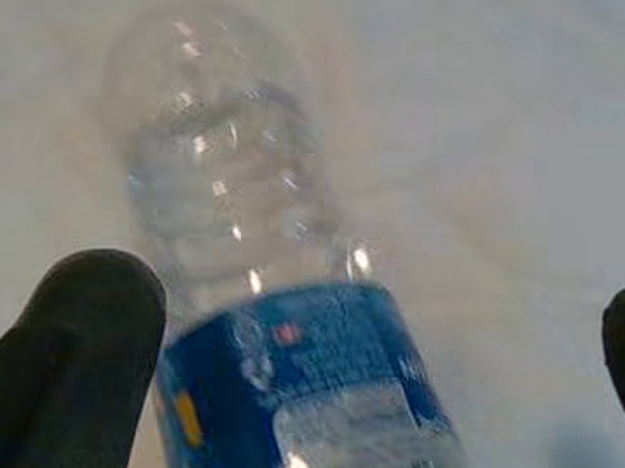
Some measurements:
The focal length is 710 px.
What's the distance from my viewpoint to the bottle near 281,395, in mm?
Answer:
approximately 139 millimetres
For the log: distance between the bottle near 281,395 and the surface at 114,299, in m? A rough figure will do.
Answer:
approximately 0.06 metres
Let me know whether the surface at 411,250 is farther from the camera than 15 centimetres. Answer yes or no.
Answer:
yes
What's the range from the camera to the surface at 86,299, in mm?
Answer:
approximately 85 millimetres
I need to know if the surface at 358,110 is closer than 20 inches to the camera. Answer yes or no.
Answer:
yes
